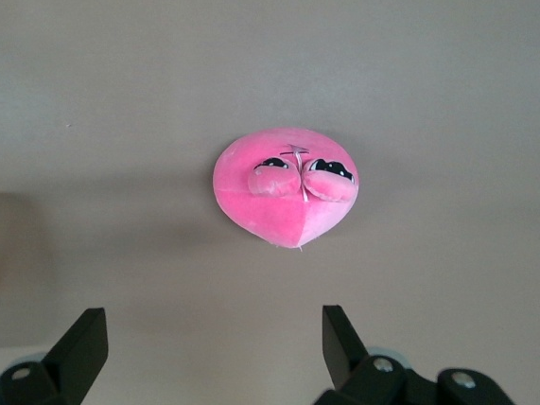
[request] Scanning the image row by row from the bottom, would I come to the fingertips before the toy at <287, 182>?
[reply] yes
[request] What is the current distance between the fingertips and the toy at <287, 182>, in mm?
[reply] 204 mm
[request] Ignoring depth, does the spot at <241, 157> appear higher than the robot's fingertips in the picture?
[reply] yes
